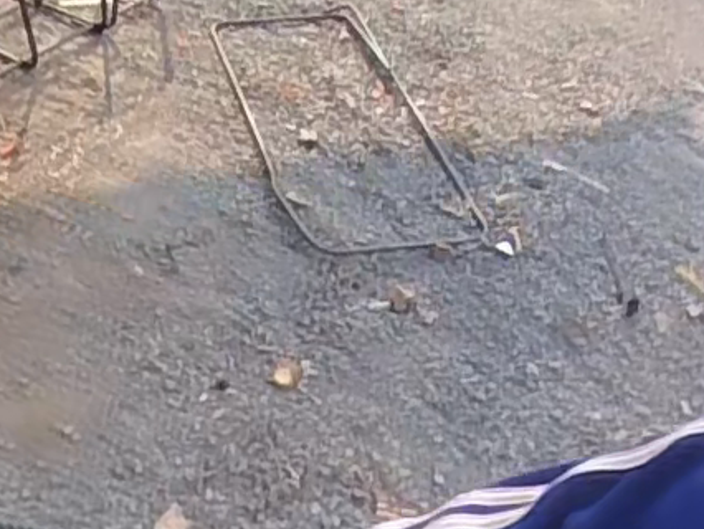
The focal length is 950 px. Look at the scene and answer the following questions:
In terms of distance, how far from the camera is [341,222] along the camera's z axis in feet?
4.48

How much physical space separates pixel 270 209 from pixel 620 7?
1.18 meters

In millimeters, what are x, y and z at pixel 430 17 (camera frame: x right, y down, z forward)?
(163, -513, 1983)

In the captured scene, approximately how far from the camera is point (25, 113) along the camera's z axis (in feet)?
4.77

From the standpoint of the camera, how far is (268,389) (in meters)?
1.10

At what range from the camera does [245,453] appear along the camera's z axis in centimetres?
101.9

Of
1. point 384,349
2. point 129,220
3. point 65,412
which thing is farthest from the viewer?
point 129,220

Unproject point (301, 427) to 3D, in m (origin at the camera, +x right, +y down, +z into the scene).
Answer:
(-0.056, 0.180, 1.054)

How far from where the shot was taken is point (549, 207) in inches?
57.24

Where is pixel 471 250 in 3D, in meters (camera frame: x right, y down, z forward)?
(0.168, -0.020, 1.342)

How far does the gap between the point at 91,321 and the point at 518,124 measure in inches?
33.66

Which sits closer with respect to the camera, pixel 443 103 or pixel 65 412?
pixel 65 412

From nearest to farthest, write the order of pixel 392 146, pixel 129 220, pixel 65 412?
pixel 65 412, pixel 129 220, pixel 392 146

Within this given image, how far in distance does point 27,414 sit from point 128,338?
0.16 metres

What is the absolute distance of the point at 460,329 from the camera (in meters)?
1.22

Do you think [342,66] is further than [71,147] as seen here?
Yes

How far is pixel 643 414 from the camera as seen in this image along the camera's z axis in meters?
1.14

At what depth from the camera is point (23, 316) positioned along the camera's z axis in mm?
1149

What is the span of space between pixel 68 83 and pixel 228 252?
18.35 inches

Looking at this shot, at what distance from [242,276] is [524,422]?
0.41m

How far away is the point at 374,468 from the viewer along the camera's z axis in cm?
102.4

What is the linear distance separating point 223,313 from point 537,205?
53.9 cm
